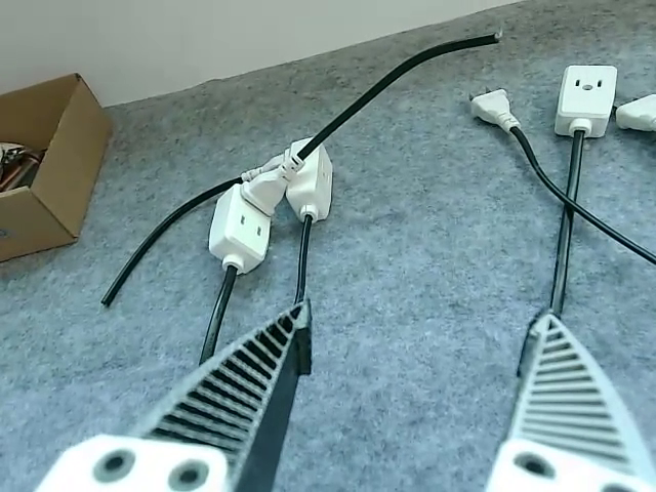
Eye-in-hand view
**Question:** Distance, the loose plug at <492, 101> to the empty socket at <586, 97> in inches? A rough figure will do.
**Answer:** 2

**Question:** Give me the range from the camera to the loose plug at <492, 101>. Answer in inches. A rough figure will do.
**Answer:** 12

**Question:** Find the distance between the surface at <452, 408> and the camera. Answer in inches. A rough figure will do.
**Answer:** 8

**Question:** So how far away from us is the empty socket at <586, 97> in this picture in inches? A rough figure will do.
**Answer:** 11

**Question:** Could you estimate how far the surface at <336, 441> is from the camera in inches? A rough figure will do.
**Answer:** 8

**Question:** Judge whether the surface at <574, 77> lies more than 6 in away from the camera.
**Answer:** yes

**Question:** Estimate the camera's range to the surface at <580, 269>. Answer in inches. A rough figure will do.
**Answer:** 9

